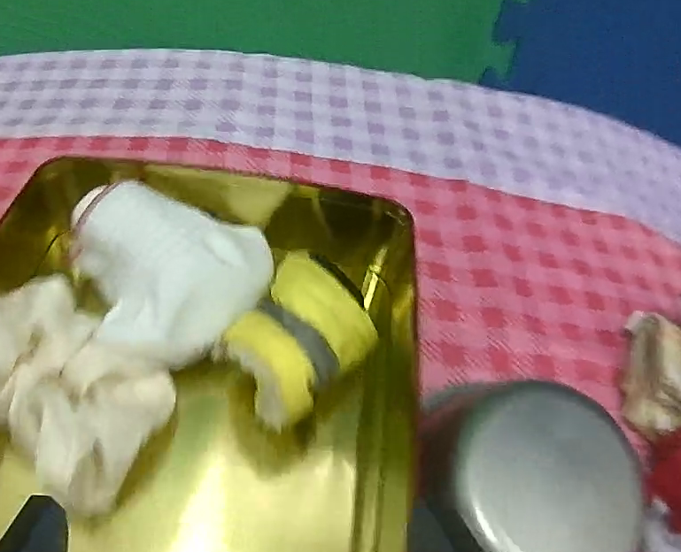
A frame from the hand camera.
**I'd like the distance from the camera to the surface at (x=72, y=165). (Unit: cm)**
It's roughly 23.3 centimeters from the lens.

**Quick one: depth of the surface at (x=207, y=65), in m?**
About 0.397 meters from the camera.

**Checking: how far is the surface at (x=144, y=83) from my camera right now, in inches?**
Roughly 14.7 inches.

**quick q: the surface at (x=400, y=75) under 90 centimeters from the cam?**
yes

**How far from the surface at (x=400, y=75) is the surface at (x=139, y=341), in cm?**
roughly 32.9 centimeters

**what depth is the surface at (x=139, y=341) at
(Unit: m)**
Around 0.197 meters.

